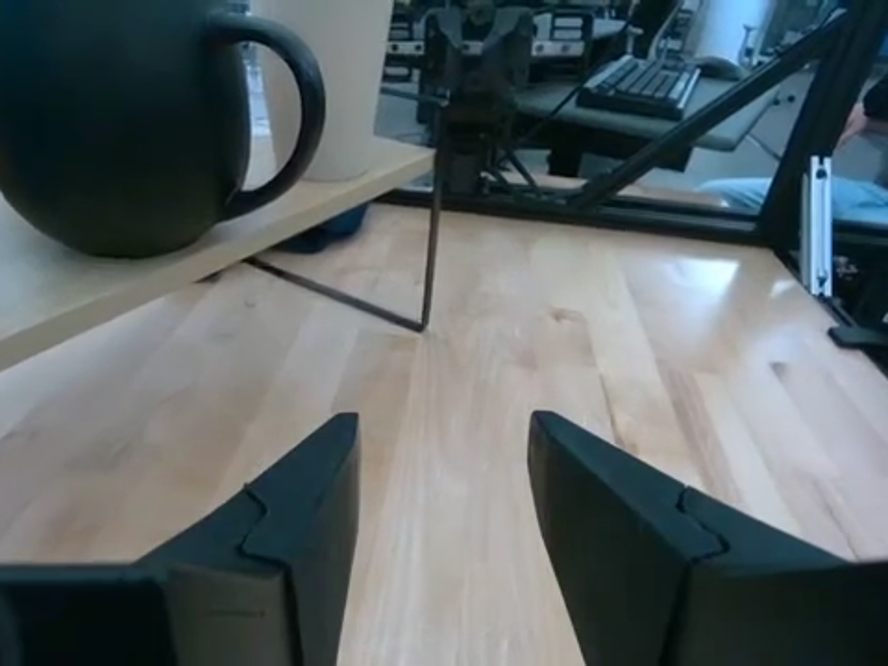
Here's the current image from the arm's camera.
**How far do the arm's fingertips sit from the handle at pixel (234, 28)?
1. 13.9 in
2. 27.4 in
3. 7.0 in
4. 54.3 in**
3.

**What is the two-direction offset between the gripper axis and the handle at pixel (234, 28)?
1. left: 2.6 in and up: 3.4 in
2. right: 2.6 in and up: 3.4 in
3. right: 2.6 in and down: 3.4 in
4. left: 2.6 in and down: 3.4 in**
1.

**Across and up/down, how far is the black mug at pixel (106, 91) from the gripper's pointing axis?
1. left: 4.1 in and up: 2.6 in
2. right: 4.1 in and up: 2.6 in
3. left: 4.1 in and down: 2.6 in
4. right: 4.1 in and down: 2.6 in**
1.

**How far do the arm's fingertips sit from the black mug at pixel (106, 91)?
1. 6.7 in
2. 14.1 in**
1.

